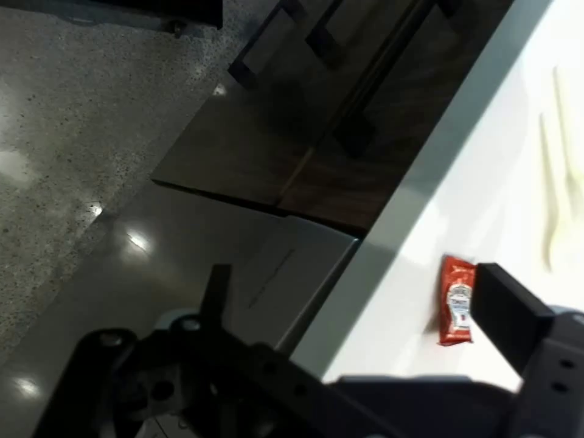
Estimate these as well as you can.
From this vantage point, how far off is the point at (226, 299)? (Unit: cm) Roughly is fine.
Approximately 13 cm.
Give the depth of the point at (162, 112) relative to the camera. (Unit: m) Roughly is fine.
Approximately 1.03 m.
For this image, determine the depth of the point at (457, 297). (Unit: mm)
Approximately 330 mm.
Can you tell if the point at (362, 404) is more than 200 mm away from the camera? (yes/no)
No.
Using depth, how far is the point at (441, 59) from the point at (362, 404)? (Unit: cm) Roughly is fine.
Approximately 40 cm.
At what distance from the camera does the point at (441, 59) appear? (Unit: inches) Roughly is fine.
Approximately 16 in.
